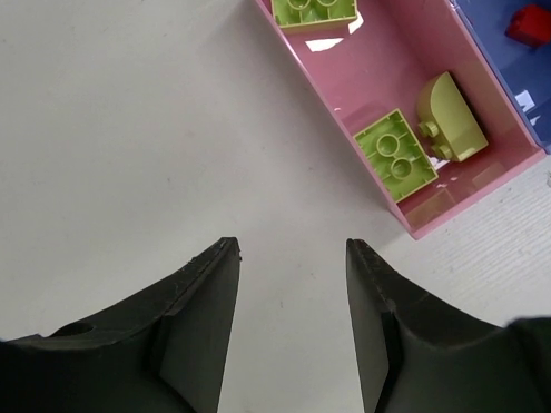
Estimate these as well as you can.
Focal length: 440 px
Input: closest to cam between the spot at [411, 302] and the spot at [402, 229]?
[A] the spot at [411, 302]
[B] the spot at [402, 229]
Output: A
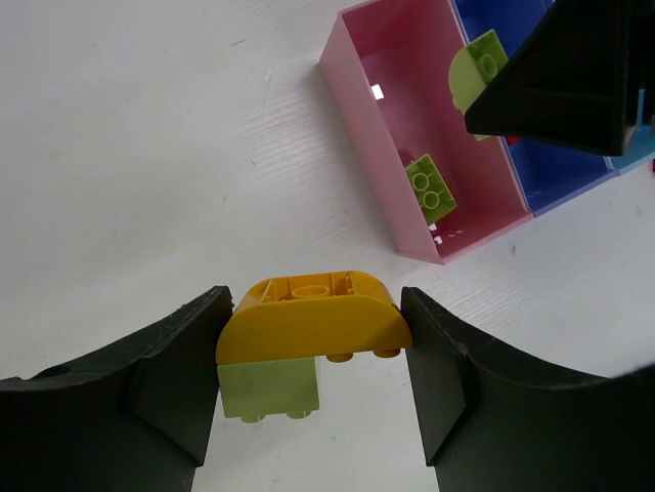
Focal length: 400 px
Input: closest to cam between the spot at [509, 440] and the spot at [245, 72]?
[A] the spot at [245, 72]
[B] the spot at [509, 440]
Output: B
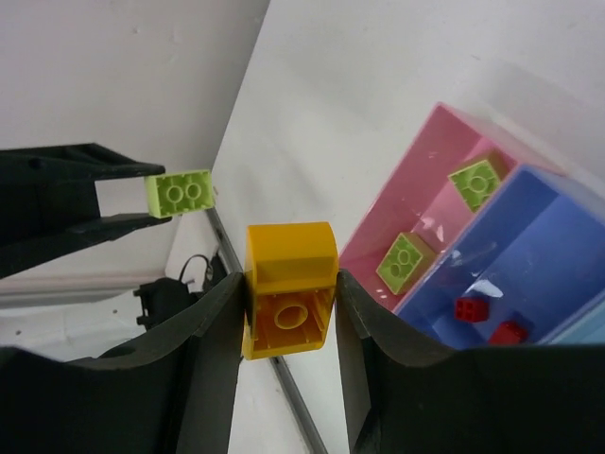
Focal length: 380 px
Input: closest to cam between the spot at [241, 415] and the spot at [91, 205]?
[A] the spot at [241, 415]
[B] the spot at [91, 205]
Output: B
